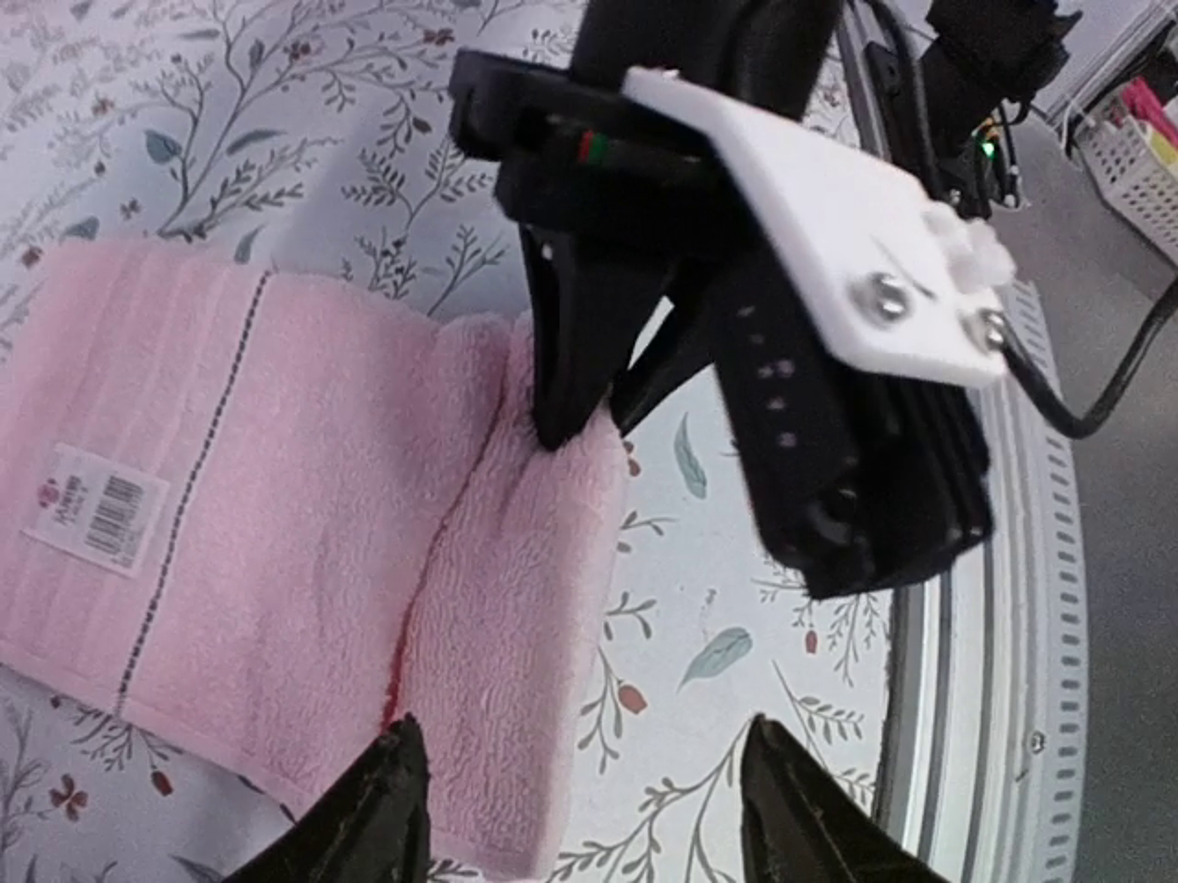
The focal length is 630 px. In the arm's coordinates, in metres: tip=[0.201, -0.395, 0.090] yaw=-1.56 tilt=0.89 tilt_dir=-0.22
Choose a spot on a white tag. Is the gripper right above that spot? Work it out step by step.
White tag: at (100, 504)
Spot straight below the gripper: (518, 727)
Error right in the image ~ -0.131 m
Error up in the image ~ 0.050 m
Image right, in the arm's axes = (cos(yaw), sin(yaw)) = (cos(-1.56), sin(-1.56)) = (0.011, -1.000)
Image up, in the arm's axes = (-sin(yaw), cos(yaw)) = (1.000, 0.011)
Move = error right * image right + error up * image up = -0.131 * (0.011, -1.000) + 0.050 * (1.000, 0.011) = (0.049, 0.132) m
New position = tip + move = (0.201, -0.395) + (0.049, 0.132) = (0.250, -0.263) m
Distance to move = sqrt(0.049**2 + 0.132**2) = 0.141 m
Lined up (within 0.02 m)? 0.141 >= 0.02, so no
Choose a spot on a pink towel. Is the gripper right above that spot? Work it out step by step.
Pink towel: at (365, 550)
Spot straight below the gripper: (518, 727)
Error right in the image ~ -0.044 m
Error up in the image ~ 0.046 m
Image right, in the arm's axes = (cos(yaw), sin(yaw)) = (cos(-1.56), sin(-1.56)) = (0.011, -1.000)
Image up, in the arm's axes = (-sin(yaw), cos(yaw)) = (1.000, 0.011)
Move = error right * image right + error up * image up = -0.044 * (0.011, -1.000) + 0.046 * (1.000, 0.011) = (0.046, 0.045) m
New position = tip + move = (0.201, -0.395) + (0.046, 0.045) = (0.247, -0.350) m
Distance to move = sqrt(0.046**2 + 0.045**2) = 0.064 m
Lined up (within 0.02 m)? 0.064 >= 0.02, so no
